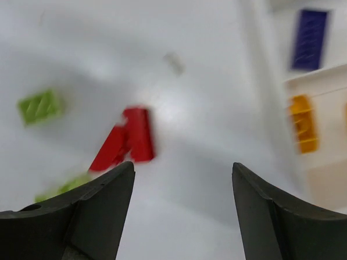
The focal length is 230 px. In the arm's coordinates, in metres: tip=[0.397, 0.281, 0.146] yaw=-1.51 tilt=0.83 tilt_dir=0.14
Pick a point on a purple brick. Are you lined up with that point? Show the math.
Purple brick: at (309, 39)
Where the gripper would land if lowered straight down: (195, 149)
Gap right in the image ≈ 0.124 m
Gap up in the image ≈ 0.121 m
Image right, in the arm's axes = (cos(yaw), sin(yaw)) = (cos(-1.51), sin(-1.51)) = (0.061, -0.998)
Image up, in the arm's axes = (-sin(yaw), cos(yaw)) = (0.998, 0.061)
Move = gap right × image right + gap up × image up = 0.124 × (0.061, -0.998) + 0.121 × (0.998, 0.061) = (0.128, -0.116) m
Goal = tip + move = (0.397, 0.281) + (0.128, -0.116) = (0.525, 0.165) m
Length of the move = √(0.128² + (-0.116)²) = 0.173 m
Lined up (within 0.02 m)? 0.173 ≥ 0.02, so no
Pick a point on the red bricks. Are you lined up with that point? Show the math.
Red bricks: at (126, 142)
Where the gripper would land if lowered straight down: (195, 149)
Gap right in the image ≈ -0.075 m
Gap up in the image ≈ 0.009 m
Image right, in the arm's axes = (cos(yaw), sin(yaw)) = (cos(-1.51), sin(-1.51)) = (0.061, -0.998)
Image up, in the arm's axes = (-sin(yaw), cos(yaw)) = (0.998, 0.061)
Move = gap right × image right + gap up × image up = -0.075 × (0.061, -0.998) + 0.009 × (0.998, 0.061) = (0.004, 0.075) m
Goal = tip + move = (0.397, 0.281) + (0.004, 0.075) = (0.401, 0.356) m
Length of the move = √(0.004² + 0.075²) = 0.075 m
Lined up (within 0.02 m)? 0.075 ≥ 0.02, so no
